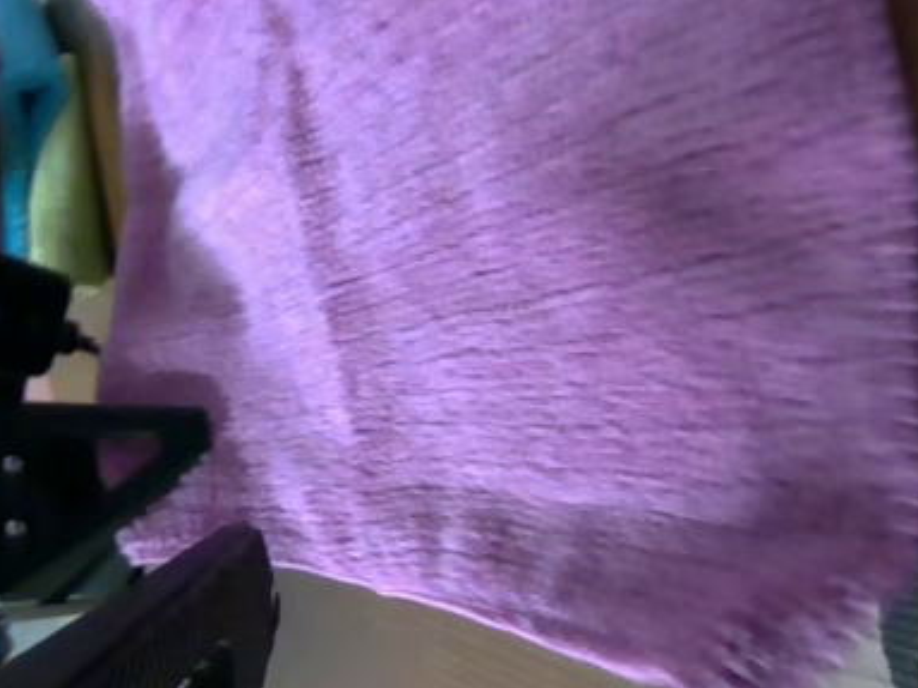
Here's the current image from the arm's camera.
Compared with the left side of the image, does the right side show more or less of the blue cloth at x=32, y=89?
less
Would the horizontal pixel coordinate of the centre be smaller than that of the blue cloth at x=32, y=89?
no
